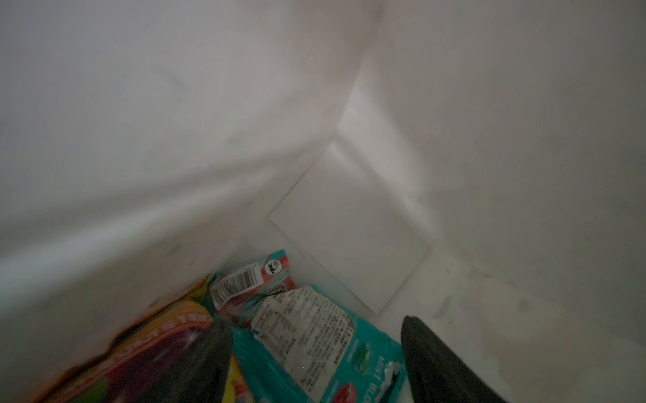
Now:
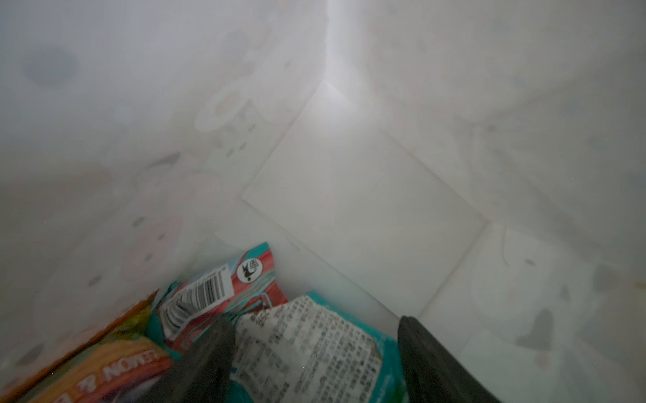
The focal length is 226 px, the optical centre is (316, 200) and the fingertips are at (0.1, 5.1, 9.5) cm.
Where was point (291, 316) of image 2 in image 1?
[299, 297]
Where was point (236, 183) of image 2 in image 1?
[266, 208]
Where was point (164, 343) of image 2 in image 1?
[213, 311]
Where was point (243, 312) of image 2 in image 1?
[269, 294]
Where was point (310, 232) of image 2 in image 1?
[313, 245]
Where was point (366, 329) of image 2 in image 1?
[346, 310]
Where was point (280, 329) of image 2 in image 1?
[292, 304]
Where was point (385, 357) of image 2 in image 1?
[357, 328]
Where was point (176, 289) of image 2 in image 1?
[221, 277]
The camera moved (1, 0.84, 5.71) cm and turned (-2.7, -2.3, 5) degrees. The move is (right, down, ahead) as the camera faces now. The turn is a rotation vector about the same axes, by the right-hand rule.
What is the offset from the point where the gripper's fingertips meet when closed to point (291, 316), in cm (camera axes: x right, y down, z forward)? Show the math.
In image 1: (299, 297)
Lens distortion: small
Corrected for the turn = (299, 297) rotated by (2.7, 2.3, -5) degrees = (316, 285)
Parallax in y = 285 - 316 = -31 px
Pixels from centre = 285 - 200 = 85 px
Depth = (focal length * move down - pixels from centre * move ahead) / parallax = (226 * 0.84 - 85 * 5.71) / (-31) = (189.84 - 485.35) / (-31) = -295.51 / (-31) = 9.5 cm
Right of the camera ≈ -1.1 cm
Down from the camera ≈ 4.5 cm
From the fingertips = (right, down, depth) - fingertips = (-1.1, 4.5, 9.5) - (0.1, 5.1, 9.5) = (-1.2, -0.6, 0.0) cm
Between the fingers? yes
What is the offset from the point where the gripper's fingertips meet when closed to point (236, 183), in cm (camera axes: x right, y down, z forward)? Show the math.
In image 1: (266, 208)
Lens distortion: small
Corrected for the turn = (266, 208) rotated by (2.7, 2.3, -5) degrees = (276, 201)
Parallax in x = 276 - 236 = 40 px
Pixels from centre = 276 - 316 = -40 px
Depth = (focal length * move right - pixels from centre * move ahead) / parallax = (226 * 1 - (-40) * 5.71) / 40 = (226 - (-228.4)) / 40 = 454.4 / 40 = 11.4 cm
Right of the camera = (x - centre x) * depth / focal length = (236 - 316) * 11.4 / 226 = -4.0 cm
Down from the camera = (y - centre y) * depth / focal length = (183 - 200) * 11.4 / 226 = -0.9 cm
From the fingertips = (right, down, depth) - fingertips = (-4.0, -0.9, 11.4) - (0.1, 5.1, 9.5) = (-4.1, -6.0, 1.9) cm
Between the fingers? no
